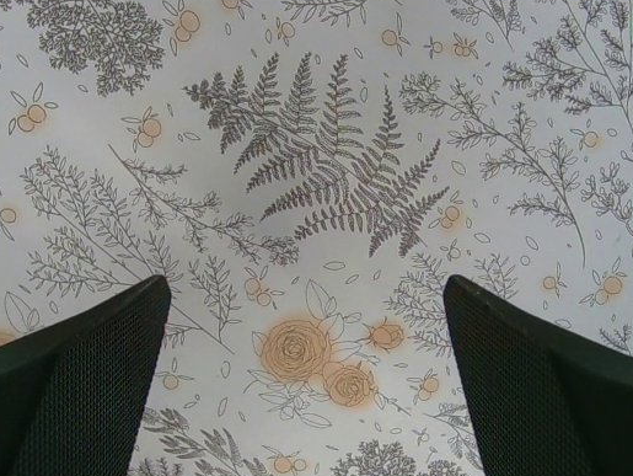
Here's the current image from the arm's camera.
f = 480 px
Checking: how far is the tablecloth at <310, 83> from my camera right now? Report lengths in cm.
That's 26.4 cm.
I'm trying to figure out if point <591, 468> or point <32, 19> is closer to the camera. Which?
That's point <591, 468>.
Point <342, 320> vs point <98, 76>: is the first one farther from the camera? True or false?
true
